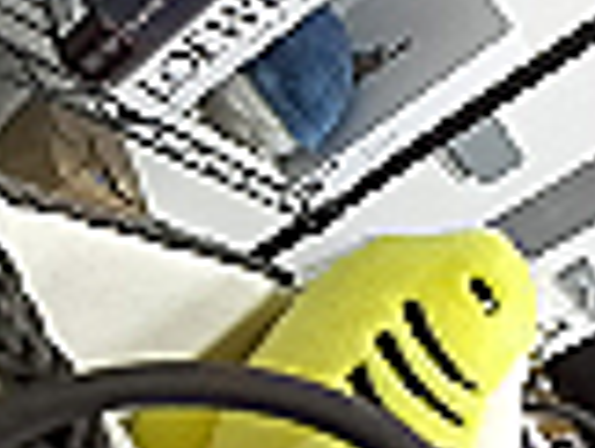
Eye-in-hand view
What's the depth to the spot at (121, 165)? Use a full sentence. Seen from the camera, the spot at (121, 165) lies at a depth of 868 millimeters.
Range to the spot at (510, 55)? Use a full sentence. In this image, the depth of the spot at (510, 55) is roughly 603 millimeters.
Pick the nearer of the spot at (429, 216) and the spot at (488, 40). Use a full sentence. For the spot at (429, 216) versus the spot at (488, 40), closer to the camera is the spot at (488, 40).
